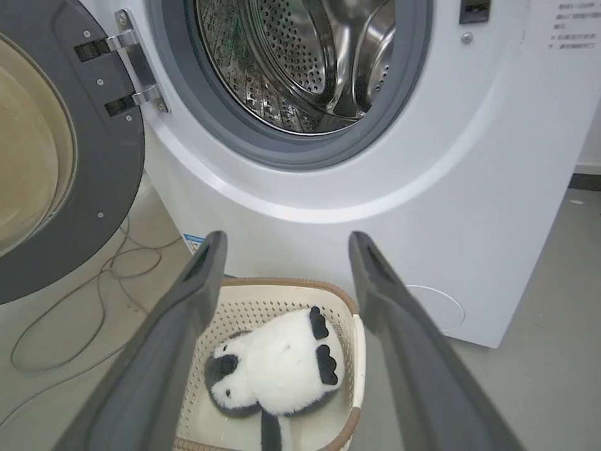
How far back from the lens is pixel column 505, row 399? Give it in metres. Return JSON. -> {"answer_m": 0.46}
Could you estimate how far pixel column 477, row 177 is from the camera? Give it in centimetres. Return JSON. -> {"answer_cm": 32}
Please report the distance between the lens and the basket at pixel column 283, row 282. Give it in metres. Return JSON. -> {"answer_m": 0.50}
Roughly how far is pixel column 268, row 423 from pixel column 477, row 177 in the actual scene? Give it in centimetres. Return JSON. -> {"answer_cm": 43}
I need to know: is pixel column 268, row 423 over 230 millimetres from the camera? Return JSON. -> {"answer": true}
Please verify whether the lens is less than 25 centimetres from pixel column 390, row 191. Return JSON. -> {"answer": false}
